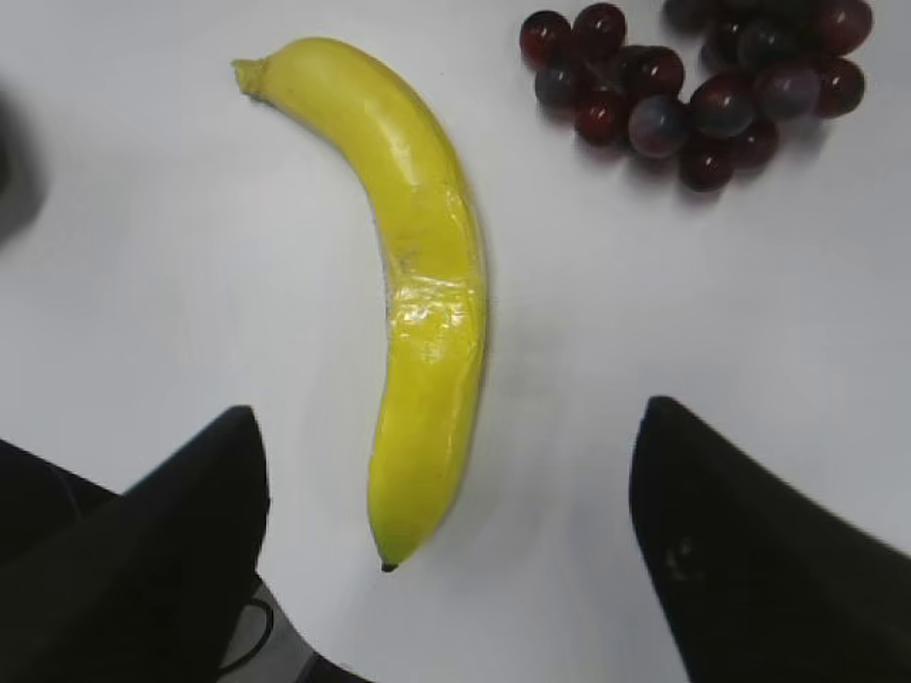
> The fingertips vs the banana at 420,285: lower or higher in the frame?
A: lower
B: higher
A
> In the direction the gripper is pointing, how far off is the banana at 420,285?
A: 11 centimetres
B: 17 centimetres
A
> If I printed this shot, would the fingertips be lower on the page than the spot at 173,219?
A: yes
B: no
A
